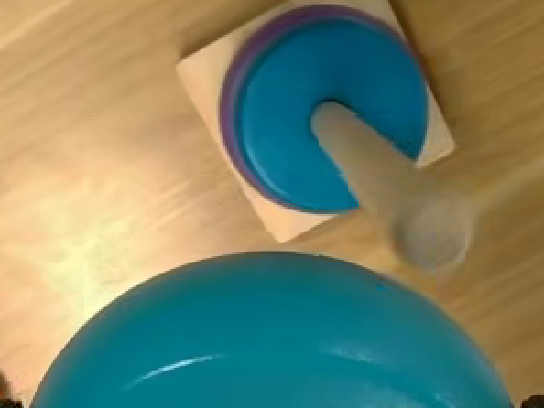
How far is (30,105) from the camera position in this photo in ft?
0.959

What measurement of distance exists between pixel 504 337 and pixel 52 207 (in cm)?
21.3

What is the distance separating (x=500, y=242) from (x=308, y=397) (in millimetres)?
269

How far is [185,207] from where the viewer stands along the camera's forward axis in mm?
308

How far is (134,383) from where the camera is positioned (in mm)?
73

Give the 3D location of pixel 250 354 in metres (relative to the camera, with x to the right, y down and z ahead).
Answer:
(-0.002, 0.015, 0.071)

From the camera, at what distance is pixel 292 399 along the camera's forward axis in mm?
72

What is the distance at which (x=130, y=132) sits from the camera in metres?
0.298

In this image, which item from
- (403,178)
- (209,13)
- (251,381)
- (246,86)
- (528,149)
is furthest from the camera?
(528,149)

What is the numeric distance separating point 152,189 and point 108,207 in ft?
0.067

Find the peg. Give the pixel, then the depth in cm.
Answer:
[369, 165], 16.0 cm

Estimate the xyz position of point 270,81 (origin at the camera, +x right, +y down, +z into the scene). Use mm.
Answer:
(-1, -41, 240)

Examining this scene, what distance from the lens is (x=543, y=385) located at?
34.3cm

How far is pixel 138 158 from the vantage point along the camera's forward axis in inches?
11.86

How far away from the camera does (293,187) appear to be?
0.827ft

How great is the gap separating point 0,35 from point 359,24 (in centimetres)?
14.4

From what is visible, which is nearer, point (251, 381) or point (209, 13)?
point (251, 381)

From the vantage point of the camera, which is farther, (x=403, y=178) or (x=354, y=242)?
(x=354, y=242)
